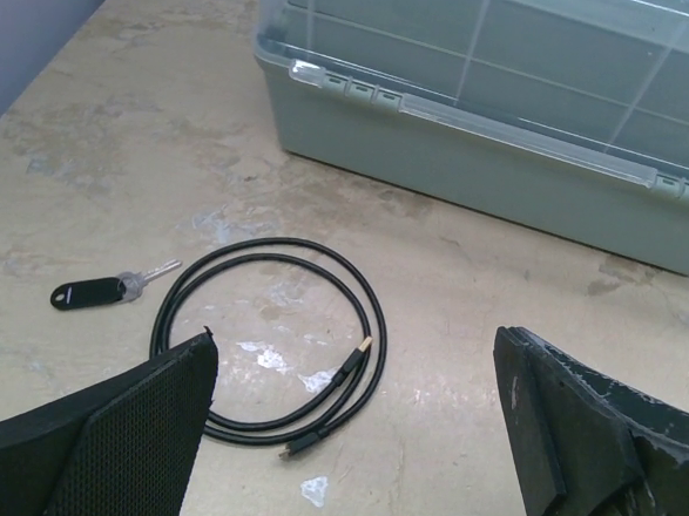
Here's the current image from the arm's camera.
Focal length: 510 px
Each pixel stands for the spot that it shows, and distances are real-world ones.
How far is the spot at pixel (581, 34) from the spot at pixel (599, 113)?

Estimated: 0.056 m.

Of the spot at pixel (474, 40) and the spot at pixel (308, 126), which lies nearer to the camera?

The spot at pixel (474, 40) is closer.

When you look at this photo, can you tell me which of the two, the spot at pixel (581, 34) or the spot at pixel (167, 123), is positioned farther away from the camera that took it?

The spot at pixel (167, 123) is further.

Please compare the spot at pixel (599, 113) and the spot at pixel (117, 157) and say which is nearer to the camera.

The spot at pixel (599, 113), it seems.

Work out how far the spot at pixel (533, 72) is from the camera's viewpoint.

0.313 m, roughly.

